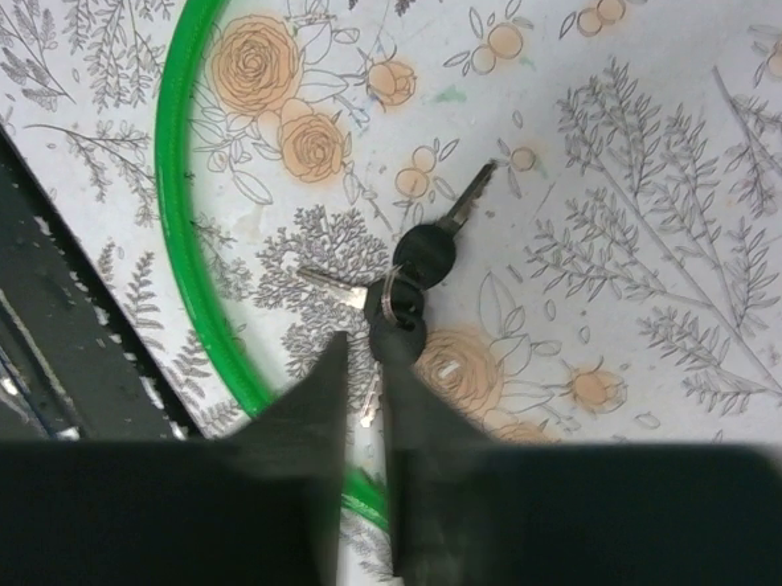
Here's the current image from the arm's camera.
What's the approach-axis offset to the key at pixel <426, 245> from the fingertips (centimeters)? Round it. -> 6
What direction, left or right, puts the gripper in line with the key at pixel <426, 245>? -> right
